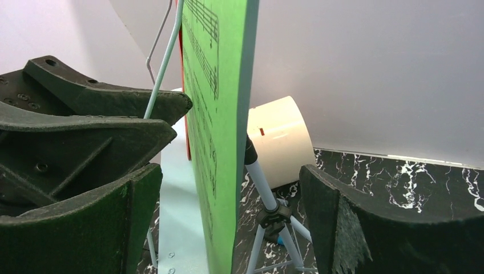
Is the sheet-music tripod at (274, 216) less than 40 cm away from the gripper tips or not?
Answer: yes
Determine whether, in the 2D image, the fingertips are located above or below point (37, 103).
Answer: below
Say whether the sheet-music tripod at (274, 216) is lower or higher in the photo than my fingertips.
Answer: lower
